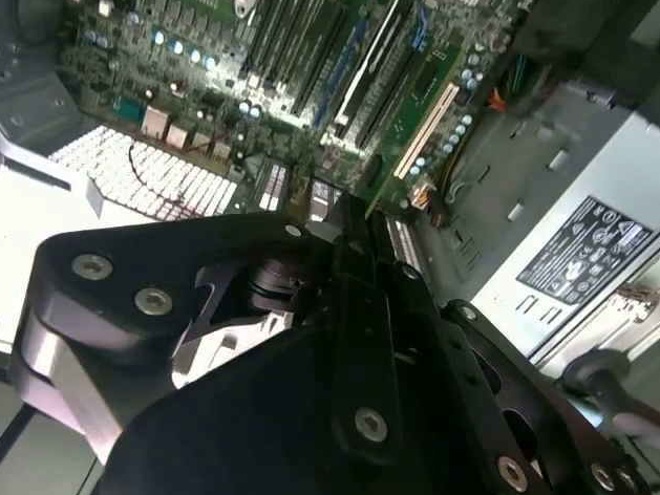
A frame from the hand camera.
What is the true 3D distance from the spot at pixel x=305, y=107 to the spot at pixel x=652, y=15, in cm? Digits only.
22.8
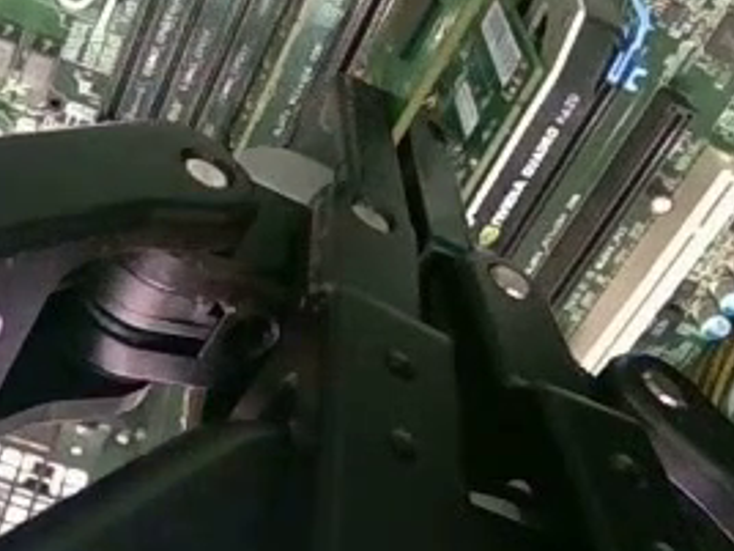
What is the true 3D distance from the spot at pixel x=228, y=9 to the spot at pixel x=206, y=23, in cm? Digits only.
0.7
